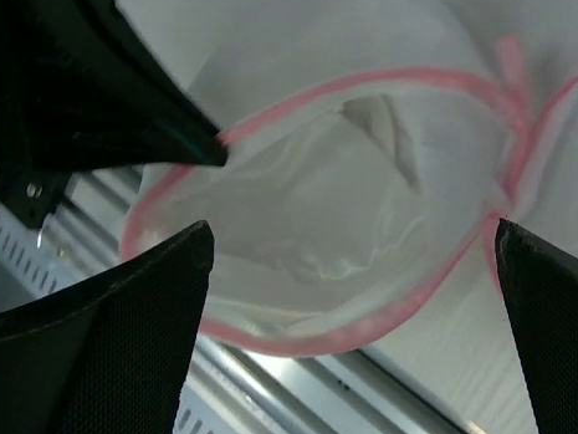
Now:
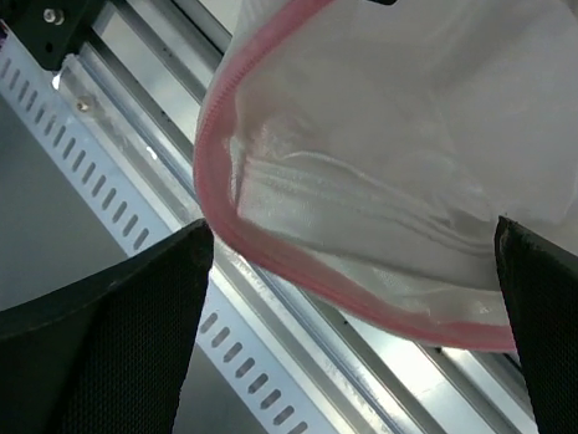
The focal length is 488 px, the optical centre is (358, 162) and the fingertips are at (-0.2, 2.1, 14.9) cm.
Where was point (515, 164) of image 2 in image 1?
[337, 238]
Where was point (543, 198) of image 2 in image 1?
[358, 256]
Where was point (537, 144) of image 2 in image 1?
[349, 223]
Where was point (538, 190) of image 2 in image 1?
[354, 251]
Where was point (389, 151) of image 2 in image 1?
[250, 242]
